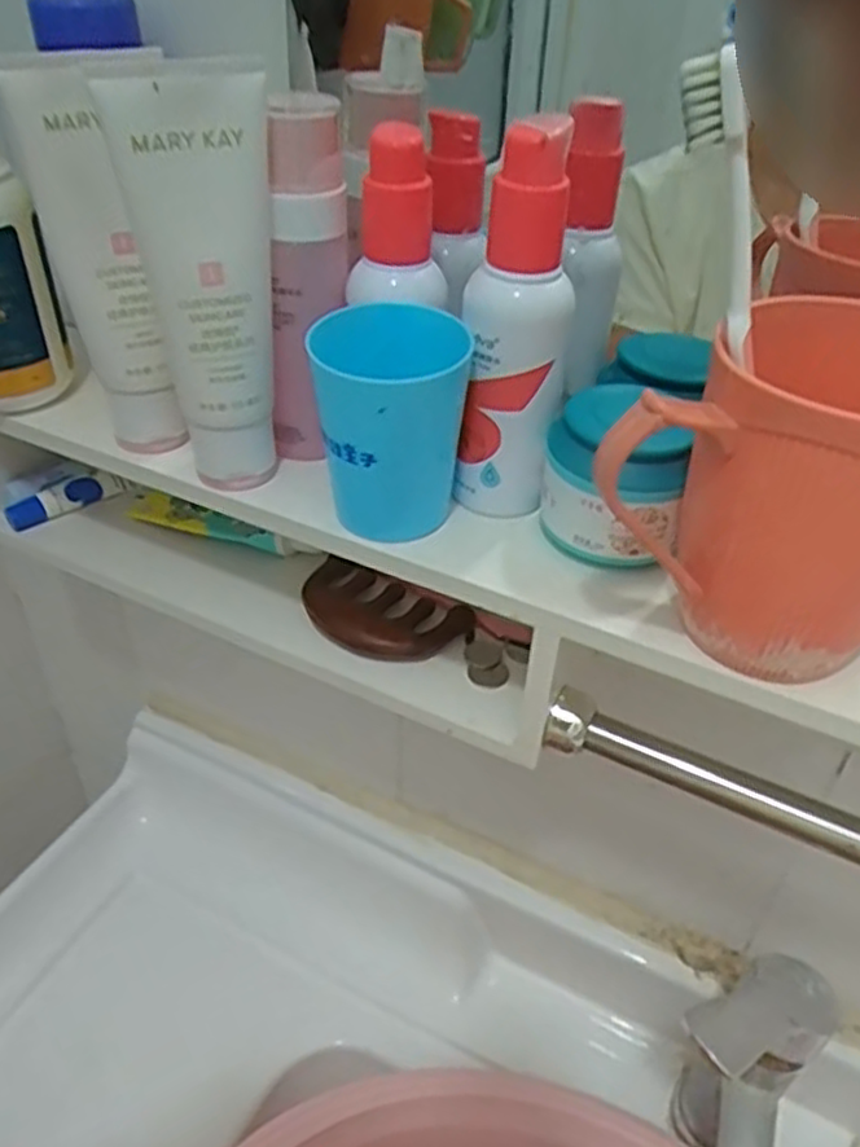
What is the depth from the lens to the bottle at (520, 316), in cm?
34.3
